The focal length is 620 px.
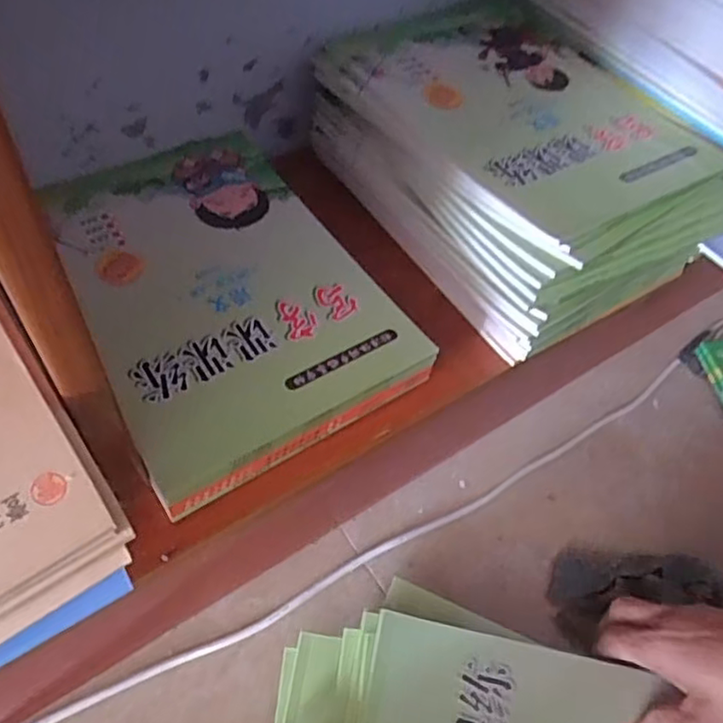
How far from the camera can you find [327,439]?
0.386 m

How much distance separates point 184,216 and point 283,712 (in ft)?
1.109

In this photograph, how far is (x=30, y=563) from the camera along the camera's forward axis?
0.747ft

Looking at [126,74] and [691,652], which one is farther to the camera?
[126,74]

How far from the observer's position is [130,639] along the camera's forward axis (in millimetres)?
434

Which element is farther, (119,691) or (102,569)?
(119,691)

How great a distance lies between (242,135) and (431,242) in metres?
0.185

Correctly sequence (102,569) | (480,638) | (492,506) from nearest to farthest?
(102,569)
(480,638)
(492,506)

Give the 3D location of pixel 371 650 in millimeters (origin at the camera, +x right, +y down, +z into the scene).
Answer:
(6, 179, 387)

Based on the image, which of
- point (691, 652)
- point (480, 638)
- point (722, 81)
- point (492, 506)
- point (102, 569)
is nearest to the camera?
point (102, 569)

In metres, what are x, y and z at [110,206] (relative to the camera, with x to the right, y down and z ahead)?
(-0.178, -0.110, 0.444)

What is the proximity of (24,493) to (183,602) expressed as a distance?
25.2 cm

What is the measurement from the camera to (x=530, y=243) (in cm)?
39.2

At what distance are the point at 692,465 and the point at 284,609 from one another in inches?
15.33

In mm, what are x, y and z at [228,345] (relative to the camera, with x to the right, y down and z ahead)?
(-81, -10, 384)

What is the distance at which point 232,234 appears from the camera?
0.444m

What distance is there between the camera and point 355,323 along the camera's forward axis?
0.401m

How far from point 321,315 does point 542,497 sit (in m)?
0.268

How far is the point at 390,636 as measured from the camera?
389mm

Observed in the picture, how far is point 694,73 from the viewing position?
0.451 m

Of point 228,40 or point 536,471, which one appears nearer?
point 228,40

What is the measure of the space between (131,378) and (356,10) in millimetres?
576

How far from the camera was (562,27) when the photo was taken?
1.733 feet
